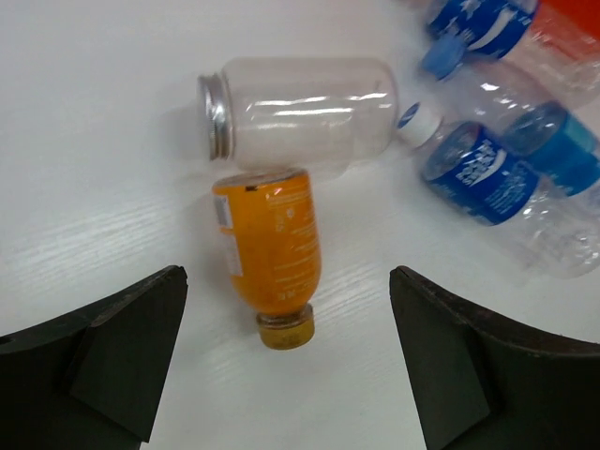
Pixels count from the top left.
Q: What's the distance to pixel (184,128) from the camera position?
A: Roughly 26.6 cm.
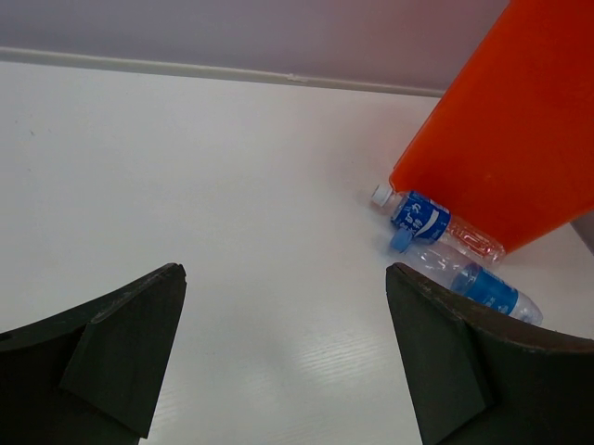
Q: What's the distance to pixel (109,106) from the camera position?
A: Roughly 52.4 cm.
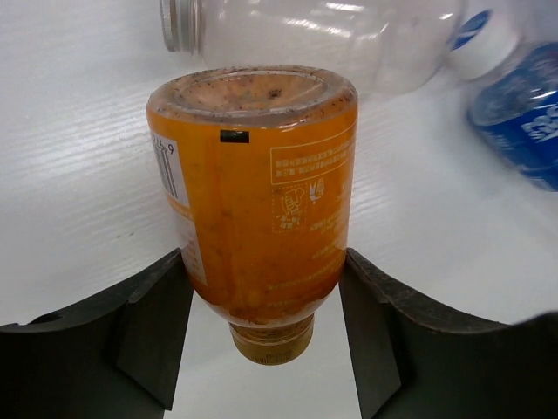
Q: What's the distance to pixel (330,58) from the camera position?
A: Roughly 20.2 cm.
